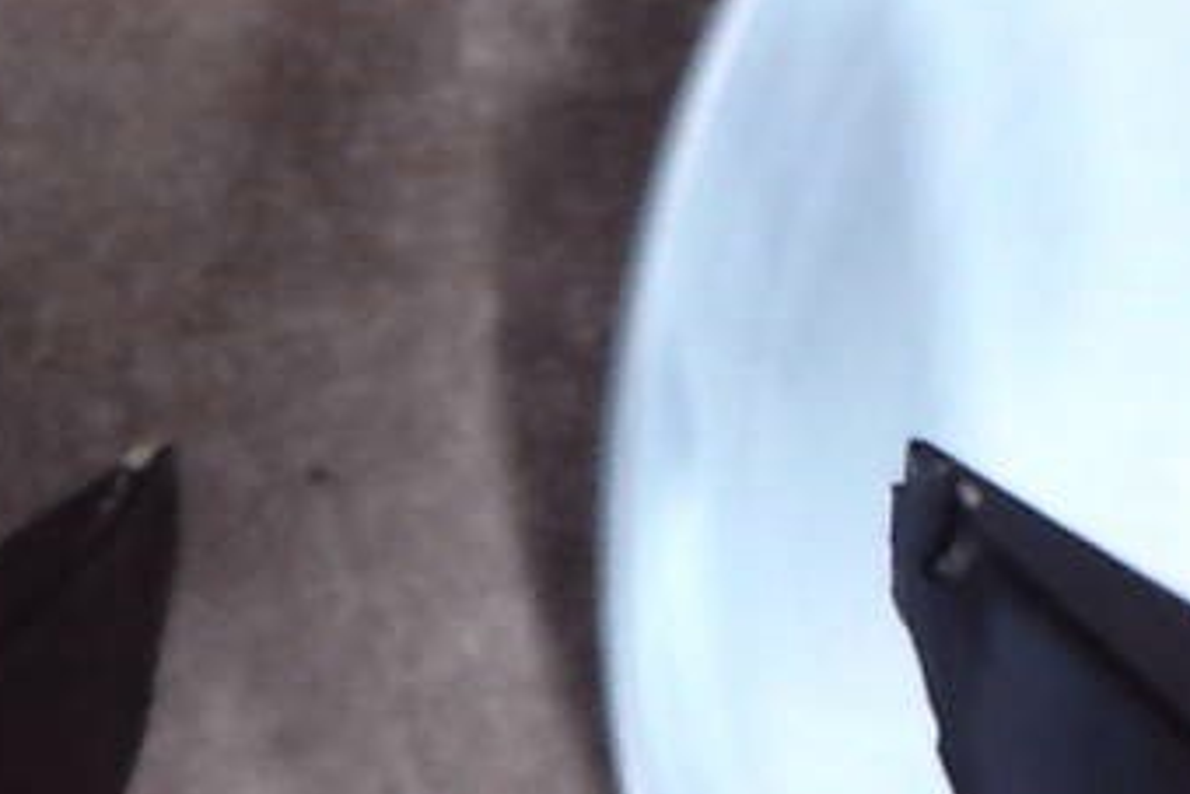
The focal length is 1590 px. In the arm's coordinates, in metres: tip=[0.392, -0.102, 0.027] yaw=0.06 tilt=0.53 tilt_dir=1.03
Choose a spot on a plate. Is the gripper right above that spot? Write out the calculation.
Plate: pixel (1149, 145)
Going straight down, the gripper lands at: (485, 483)
Error right in the image ≈ 0.069 m
Error up in the image ≈ 0.033 m
Image right, in the arm's axes = (cos(yaw), sin(yaw)) = (cos(0.06), sin(0.06)) = (0.998, 0.060)
Image up, in the arm's axes = (-sin(yaw), cos(yaw)) = (-0.060, 0.998)
Move = error right × image right + error up × image up = 0.069 × (0.998, 0.060) + 0.033 × (-0.060, 0.998) = (0.067, 0.037) m
New position = tip + move = (0.392, -0.102) + (0.067, 0.037) = (0.459, -0.065) m
Distance to move = √(0.067² + 0.037²) = 0.077 m
Lined up (within 0.02 m)? 0.077 ≥ 0.02, so no
